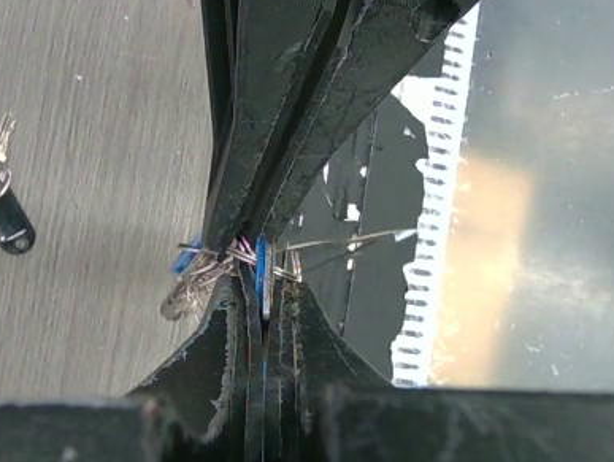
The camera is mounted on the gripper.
Depth comparison between the spot at (257, 354) and the spot at (26, 107): which is farther? Use a full sentence.
Of the two, the spot at (257, 354) and the spot at (26, 107), the farther is the spot at (26, 107).

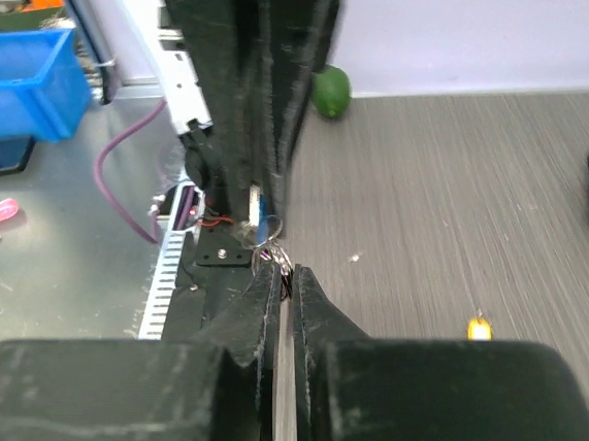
Depth comparison between the spot at (8, 165) and the spot at (290, 3): which is farther? Use a full sentence.
Of the two, the spot at (8, 165) and the spot at (290, 3), the farther is the spot at (8, 165).

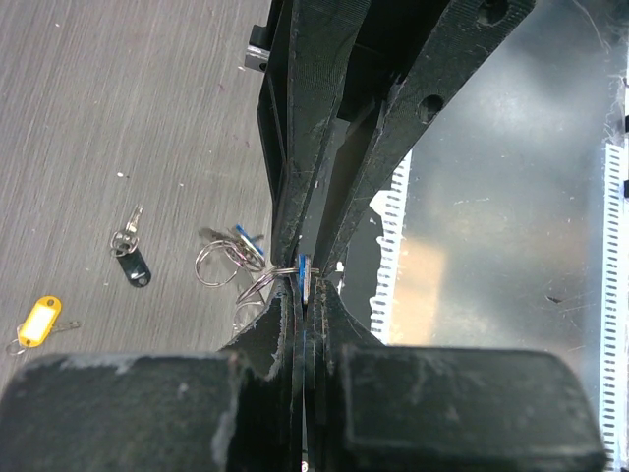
Depth comparison between the spot at (466, 47) and the spot at (95, 78): which is farther? Use a full sentence.
Of the two, the spot at (466, 47) and the spot at (95, 78), the farther is the spot at (95, 78).

